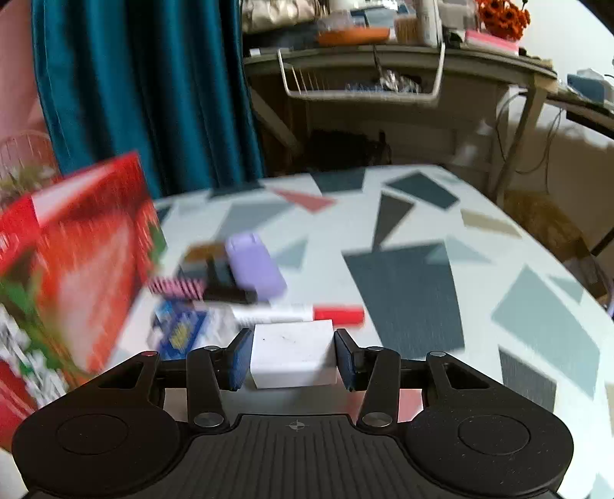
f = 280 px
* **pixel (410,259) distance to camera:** 28.0 cm
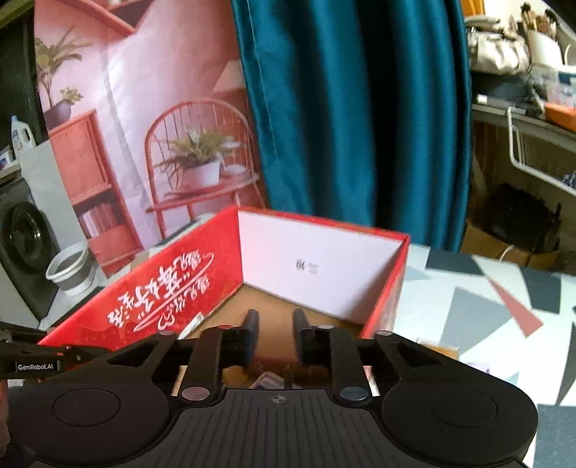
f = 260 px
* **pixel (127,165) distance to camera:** 85.4 cm
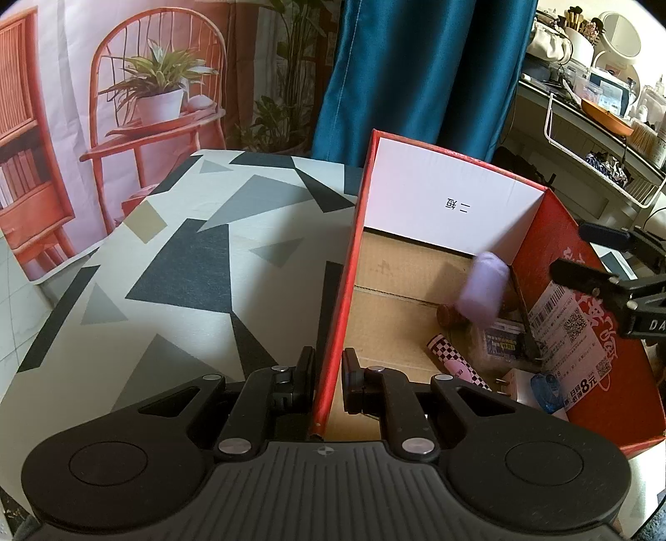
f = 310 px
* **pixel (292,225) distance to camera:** 35.0 cm
